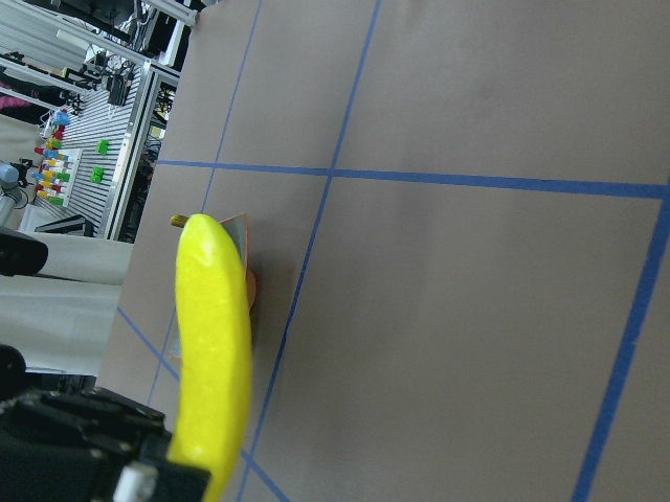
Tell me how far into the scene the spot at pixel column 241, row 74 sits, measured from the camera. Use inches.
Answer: 32.2 in.
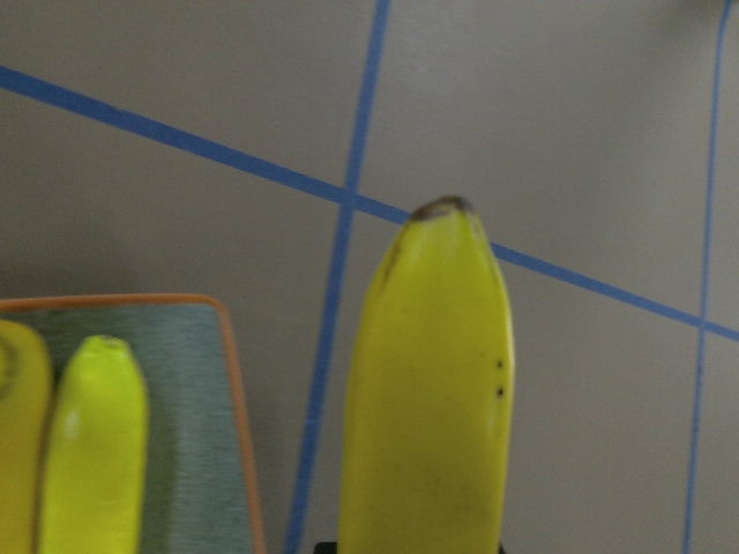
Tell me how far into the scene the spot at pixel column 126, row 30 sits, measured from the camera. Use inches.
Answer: 10.7 in.
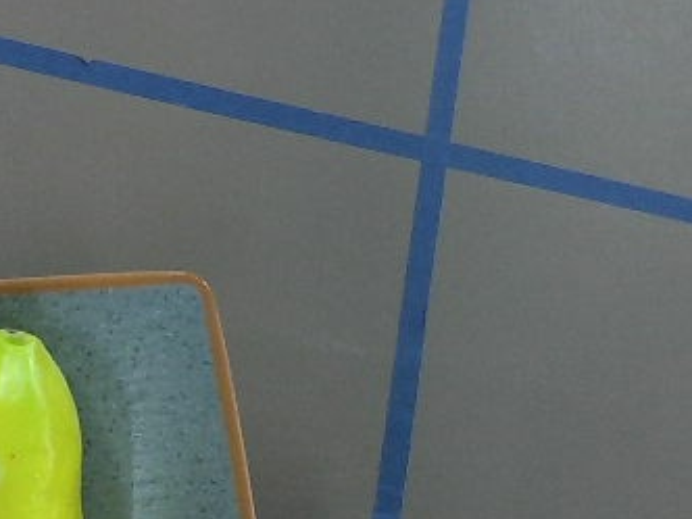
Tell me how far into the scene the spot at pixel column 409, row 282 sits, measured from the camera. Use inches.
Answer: 14.2 in.
